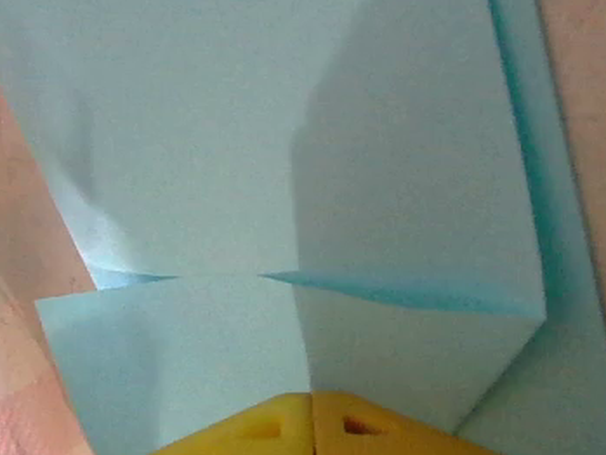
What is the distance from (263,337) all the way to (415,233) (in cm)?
3.7

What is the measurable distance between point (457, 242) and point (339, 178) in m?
0.01

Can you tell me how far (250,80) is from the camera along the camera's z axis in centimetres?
7.6

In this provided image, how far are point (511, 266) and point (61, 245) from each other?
0.11m

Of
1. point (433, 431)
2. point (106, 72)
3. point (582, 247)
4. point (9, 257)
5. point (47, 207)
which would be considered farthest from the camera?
point (9, 257)

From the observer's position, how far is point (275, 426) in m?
0.08

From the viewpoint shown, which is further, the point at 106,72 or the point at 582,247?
the point at 106,72

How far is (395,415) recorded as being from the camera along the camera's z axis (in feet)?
0.27

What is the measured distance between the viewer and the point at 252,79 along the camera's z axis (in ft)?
0.25

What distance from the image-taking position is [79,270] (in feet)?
0.49

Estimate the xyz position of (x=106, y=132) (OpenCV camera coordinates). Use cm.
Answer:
(-3.1, -1.5, 10.9)

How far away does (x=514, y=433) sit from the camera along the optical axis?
7.1 cm

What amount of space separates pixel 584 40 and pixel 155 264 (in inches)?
3.37

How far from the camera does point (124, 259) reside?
0.413ft

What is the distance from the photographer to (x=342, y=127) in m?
0.07

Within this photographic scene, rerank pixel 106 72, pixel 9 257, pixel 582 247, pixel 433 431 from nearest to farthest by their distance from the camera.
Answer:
pixel 582 247
pixel 433 431
pixel 106 72
pixel 9 257

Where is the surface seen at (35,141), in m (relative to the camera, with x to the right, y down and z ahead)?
(-0.053, -0.017, 0.133)

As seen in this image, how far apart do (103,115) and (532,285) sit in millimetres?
73

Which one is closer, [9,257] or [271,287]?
[271,287]

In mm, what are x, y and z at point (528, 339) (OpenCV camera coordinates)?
(21, 10, 63)

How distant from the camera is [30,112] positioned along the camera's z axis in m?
0.13

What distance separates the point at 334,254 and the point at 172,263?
0.133 ft

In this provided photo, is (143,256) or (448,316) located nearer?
(448,316)
